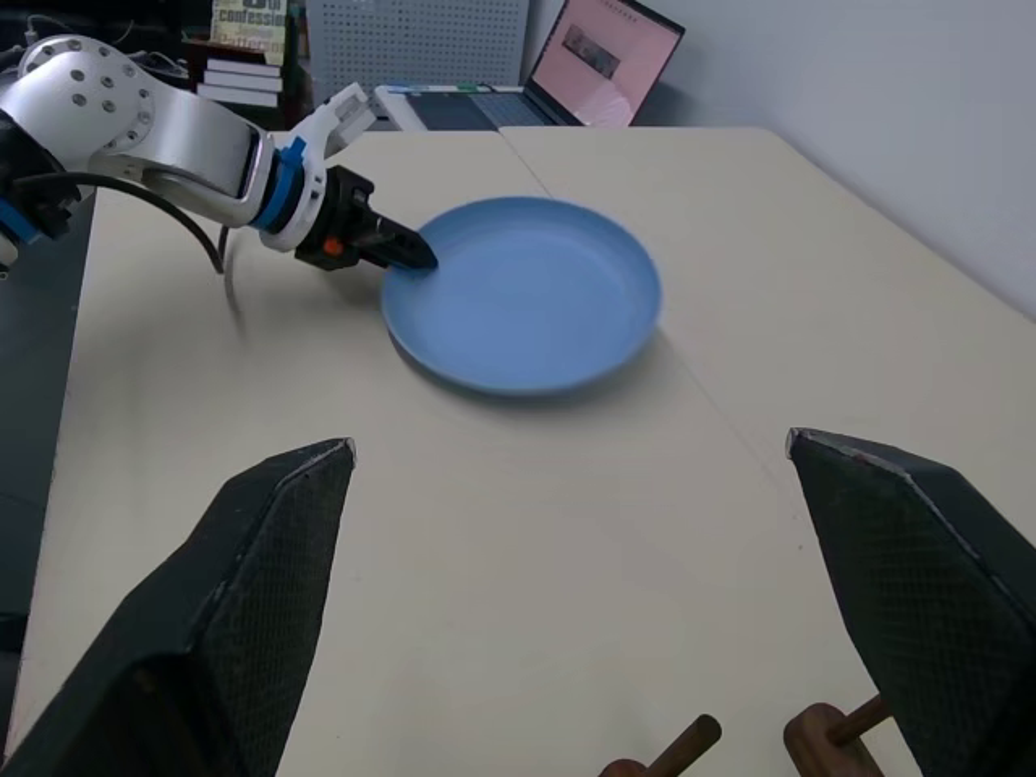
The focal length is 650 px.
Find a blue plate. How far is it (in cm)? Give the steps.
Position in the image: (541, 300)
Edges: (382, 296), (661, 296)
Span in the image = 661 - 382 = 279 px
Physical span ≈ 19.7 cm
Depth = focal length * physical span / span in the image = 650 * 19.7 / 279 = 45.9 cm
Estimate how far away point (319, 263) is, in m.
0.438
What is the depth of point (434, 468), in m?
0.373
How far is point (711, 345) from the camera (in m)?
0.499
